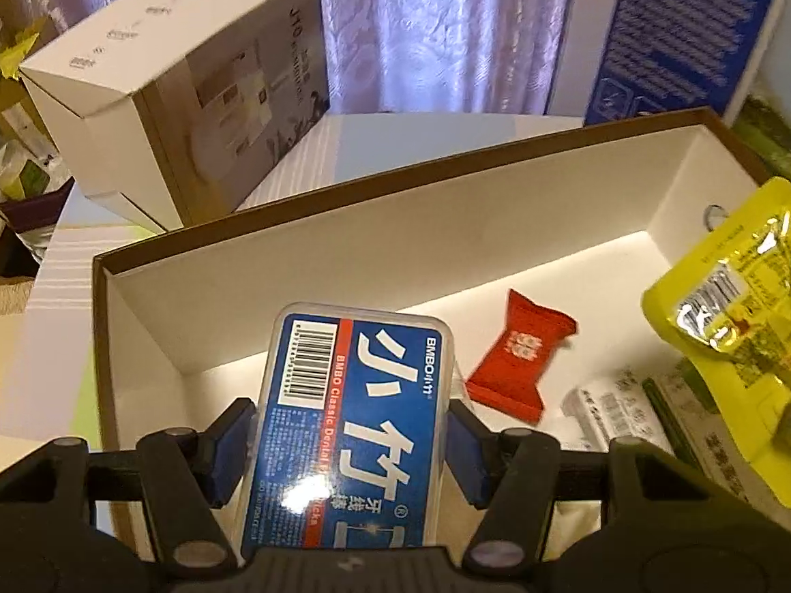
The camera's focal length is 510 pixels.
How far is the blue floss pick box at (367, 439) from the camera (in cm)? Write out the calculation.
Real size: about 5.1 cm
Endpoints: (255, 427), (442, 448)
Apparent size = sqrt((442 - 255)^2 + (448 - 427)^2) = 188 px
Depth = focal length * real size / apparent size = 510 * 5.1 / 188 = 13.8 cm
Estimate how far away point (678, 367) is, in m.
0.240
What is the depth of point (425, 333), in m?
0.145
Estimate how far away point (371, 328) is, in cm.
14.5
